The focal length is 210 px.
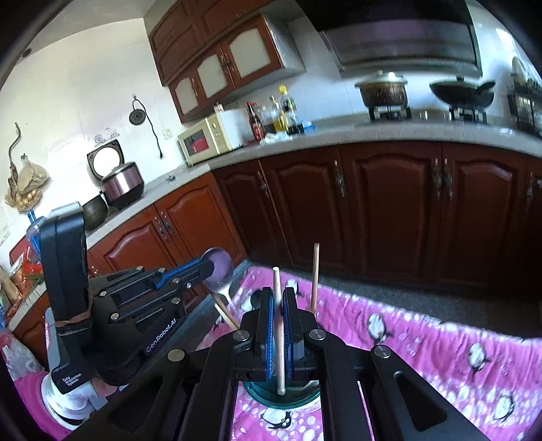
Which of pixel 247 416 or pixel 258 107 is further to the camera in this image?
pixel 258 107

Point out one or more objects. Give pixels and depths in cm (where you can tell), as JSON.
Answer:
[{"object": "light wooden chopstick", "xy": [278, 326]}, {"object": "spoon", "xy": [220, 271], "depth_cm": 21.3}, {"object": "blue cup", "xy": [281, 397]}]

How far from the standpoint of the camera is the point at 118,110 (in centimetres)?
100.9

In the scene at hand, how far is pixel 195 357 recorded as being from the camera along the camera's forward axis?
7.2 cm

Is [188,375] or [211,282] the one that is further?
[211,282]

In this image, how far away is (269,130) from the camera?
114.1 centimetres

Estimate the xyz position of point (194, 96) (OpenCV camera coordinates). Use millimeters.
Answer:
(-599, -1097, 1226)

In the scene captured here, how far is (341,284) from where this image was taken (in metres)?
1.106

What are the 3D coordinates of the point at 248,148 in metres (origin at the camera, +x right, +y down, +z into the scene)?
(-0.132, -0.487, 1.025)

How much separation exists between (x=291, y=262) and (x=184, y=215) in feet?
2.279

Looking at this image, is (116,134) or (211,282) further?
(116,134)

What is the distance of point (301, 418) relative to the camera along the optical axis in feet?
0.765

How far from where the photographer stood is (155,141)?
132.4 centimetres

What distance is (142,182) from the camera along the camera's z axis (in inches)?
38.04

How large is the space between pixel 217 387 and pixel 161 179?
153.8 centimetres

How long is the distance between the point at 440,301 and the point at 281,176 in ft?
3.314

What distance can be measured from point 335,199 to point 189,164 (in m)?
1.227

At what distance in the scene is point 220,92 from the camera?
1110mm
